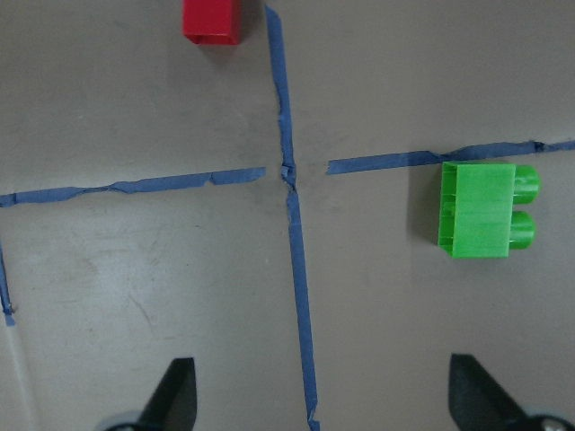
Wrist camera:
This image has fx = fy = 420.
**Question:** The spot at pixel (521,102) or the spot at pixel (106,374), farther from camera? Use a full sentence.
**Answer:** Depth comparison of the spot at pixel (521,102) and the spot at pixel (106,374): the farther is the spot at pixel (106,374).

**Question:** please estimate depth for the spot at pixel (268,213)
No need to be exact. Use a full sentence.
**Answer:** The z-distance from the camera to the spot at pixel (268,213) is 0.31 meters.

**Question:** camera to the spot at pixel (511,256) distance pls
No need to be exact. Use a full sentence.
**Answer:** The spot at pixel (511,256) appears at a camera distance of 0.31 meters.

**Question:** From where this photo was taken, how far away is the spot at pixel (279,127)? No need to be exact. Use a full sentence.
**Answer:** In camera coordinates, the spot at pixel (279,127) has a depth of 0.30 meters.

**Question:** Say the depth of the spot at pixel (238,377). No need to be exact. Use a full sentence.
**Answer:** The scene depth at the spot at pixel (238,377) is 0.34 meters.

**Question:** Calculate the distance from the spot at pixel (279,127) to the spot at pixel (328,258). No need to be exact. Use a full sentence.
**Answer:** The actual distance between the spot at pixel (279,127) and the spot at pixel (328,258) is close to 0.10 meters.

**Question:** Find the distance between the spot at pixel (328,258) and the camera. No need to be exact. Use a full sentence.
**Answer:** From the lens, the spot at pixel (328,258) is about 0.32 meters away.

